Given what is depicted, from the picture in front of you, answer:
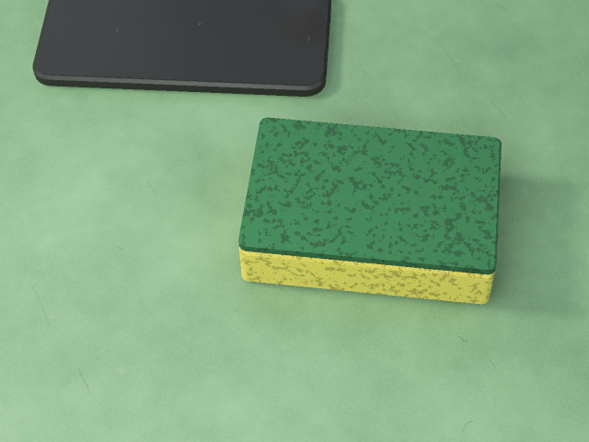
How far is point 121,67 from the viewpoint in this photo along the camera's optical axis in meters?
0.647

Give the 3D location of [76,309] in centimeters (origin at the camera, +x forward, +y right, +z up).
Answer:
(57.4, -10.0, -4.1)

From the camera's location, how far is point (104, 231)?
599mm

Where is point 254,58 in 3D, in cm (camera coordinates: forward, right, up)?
(64.9, -2.1, 8.4)

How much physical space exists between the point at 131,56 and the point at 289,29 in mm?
84

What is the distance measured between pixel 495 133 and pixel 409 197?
85mm

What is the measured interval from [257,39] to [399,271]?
16.9 cm

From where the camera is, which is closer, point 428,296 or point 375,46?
point 428,296

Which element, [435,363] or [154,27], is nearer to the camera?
[435,363]

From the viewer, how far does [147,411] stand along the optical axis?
21.42 inches

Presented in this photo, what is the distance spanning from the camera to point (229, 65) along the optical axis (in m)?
0.647

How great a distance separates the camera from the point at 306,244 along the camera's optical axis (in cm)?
55.4

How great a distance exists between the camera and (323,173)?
1.891ft

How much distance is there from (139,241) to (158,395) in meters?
0.083

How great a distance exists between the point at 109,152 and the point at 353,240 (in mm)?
146

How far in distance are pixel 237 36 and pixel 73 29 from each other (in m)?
0.088

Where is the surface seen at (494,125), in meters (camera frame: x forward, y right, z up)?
(0.632, 0.101, 0.048)

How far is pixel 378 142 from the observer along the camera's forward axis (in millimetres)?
586

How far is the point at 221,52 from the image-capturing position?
2.139ft

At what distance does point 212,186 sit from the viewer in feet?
2.011

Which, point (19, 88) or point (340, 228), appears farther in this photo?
point (19, 88)
